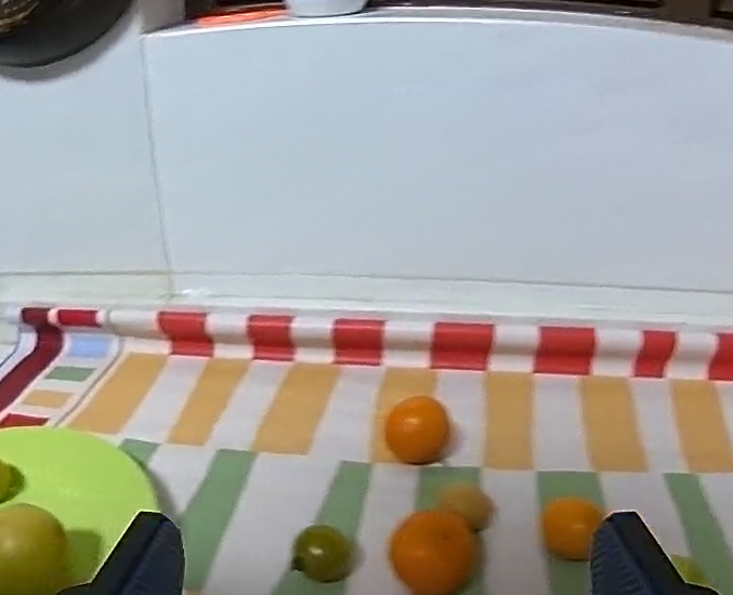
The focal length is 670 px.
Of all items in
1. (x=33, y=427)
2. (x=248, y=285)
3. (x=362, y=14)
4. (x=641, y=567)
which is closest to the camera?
(x=641, y=567)

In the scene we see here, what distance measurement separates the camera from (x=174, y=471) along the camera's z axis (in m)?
0.39

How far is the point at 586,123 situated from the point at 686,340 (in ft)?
0.56

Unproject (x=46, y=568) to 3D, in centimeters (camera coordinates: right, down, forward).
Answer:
(-15.2, 12.5, 26.9)

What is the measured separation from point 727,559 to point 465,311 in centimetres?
25.2

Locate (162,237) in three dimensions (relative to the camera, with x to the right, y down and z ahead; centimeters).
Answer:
(-15.8, -4.8, 50.1)

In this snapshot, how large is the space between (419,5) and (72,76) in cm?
26.4

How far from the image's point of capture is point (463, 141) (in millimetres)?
436

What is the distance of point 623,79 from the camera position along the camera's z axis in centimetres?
40.1

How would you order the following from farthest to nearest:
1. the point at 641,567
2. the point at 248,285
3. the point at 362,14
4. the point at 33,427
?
1. the point at 248,285
2. the point at 362,14
3. the point at 33,427
4. the point at 641,567

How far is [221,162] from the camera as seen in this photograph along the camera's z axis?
46.8 centimetres

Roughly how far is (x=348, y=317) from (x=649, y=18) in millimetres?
319

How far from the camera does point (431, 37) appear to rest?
40.9 cm

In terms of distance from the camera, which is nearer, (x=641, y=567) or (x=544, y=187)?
(x=641, y=567)

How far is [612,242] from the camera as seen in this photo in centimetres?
45.0

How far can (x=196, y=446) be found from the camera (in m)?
0.41

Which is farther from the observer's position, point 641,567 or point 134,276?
point 134,276

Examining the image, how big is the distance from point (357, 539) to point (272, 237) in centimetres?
23.9

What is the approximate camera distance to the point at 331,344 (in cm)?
48.9

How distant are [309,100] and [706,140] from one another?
0.897 ft

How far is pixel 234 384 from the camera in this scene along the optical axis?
0.47m

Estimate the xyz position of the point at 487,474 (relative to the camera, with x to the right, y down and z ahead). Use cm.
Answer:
(7.1, 10.3, 37.6)
